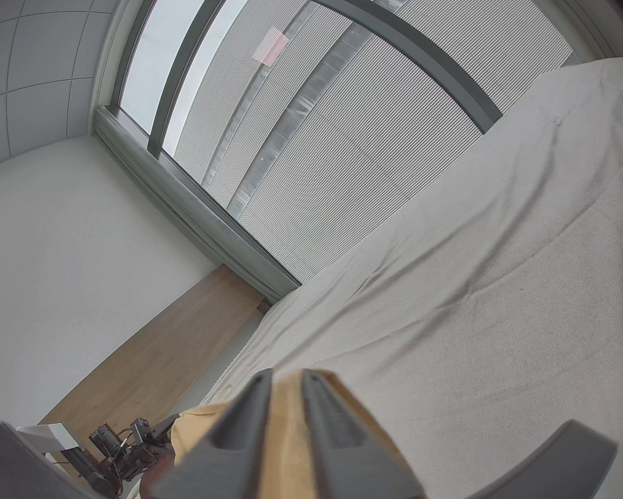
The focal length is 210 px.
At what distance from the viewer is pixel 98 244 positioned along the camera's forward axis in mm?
873

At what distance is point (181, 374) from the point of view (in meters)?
0.777

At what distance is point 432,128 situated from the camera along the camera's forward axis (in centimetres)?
79.1

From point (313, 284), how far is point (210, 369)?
727mm

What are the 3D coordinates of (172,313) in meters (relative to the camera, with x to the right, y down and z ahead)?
(-0.760, 0.347, 0.948)

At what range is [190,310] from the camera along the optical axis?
102.0 cm

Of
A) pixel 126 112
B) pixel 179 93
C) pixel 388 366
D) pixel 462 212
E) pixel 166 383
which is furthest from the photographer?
pixel 126 112

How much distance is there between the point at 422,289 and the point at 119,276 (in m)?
1.417

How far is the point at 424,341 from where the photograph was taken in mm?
250

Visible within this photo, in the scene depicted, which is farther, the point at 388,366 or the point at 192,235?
the point at 192,235

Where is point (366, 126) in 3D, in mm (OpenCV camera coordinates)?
(265, -569, 884)

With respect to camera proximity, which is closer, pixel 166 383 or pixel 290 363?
pixel 290 363

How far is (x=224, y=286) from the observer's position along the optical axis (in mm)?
1259

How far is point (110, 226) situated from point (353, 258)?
152.1 cm

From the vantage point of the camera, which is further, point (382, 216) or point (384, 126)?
point (382, 216)

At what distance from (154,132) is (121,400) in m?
1.775

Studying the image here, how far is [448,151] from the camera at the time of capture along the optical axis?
80.3 centimetres

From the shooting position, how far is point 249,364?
71.6 cm

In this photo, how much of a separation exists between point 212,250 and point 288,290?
0.603 meters

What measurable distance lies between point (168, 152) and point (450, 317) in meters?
1.907

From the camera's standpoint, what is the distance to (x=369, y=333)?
36.3 cm

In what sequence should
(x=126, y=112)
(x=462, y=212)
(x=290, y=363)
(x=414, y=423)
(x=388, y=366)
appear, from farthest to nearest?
1. (x=126, y=112)
2. (x=290, y=363)
3. (x=462, y=212)
4. (x=388, y=366)
5. (x=414, y=423)

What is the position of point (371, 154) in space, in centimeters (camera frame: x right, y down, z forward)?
(29.1, -44.8, 92.6)
